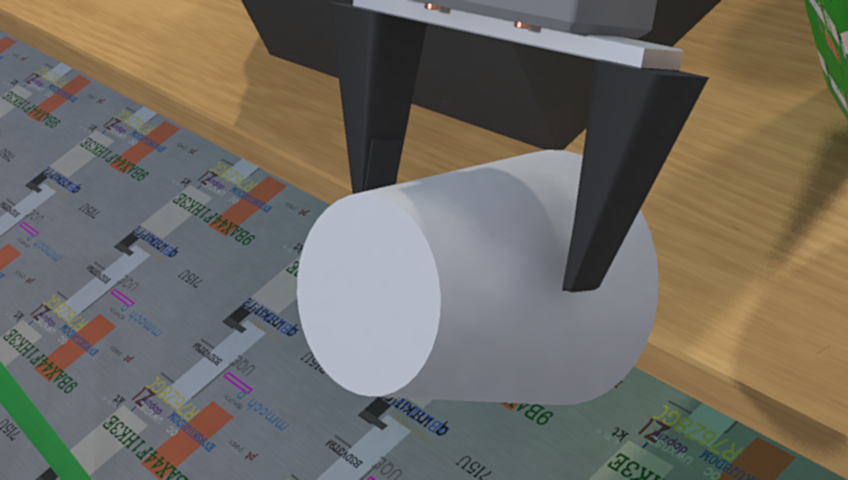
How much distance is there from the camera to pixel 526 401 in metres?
0.478

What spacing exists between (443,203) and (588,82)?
0.383 m

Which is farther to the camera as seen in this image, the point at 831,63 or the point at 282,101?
the point at 282,101

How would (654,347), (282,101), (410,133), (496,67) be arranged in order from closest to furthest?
(654,347), (496,67), (410,133), (282,101)

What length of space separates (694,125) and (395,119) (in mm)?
326

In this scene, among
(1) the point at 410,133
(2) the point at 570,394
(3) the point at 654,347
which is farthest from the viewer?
(1) the point at 410,133

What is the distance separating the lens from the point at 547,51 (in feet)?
2.561

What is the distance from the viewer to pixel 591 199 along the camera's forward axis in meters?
0.425

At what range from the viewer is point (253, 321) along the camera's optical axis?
2.044m

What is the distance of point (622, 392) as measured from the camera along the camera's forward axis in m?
1.710

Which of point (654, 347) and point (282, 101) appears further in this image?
point (282, 101)

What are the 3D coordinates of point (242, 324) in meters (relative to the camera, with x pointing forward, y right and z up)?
(2.048, -0.234, -0.109)

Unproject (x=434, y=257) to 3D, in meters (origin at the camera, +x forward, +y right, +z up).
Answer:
(0.422, 0.003, -0.005)

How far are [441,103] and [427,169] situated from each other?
45mm

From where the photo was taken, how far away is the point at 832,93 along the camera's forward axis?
2.482 ft

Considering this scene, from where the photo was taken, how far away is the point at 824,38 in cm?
71.6

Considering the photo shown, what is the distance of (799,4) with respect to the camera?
825 mm

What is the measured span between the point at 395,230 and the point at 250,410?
4.966 ft

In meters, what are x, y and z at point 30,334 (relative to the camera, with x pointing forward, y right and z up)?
(2.212, -0.547, -0.131)

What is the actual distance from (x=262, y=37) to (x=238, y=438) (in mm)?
980

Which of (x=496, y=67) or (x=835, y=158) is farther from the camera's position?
(x=496, y=67)

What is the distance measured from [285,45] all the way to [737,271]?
374mm

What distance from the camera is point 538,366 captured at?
45.4 cm
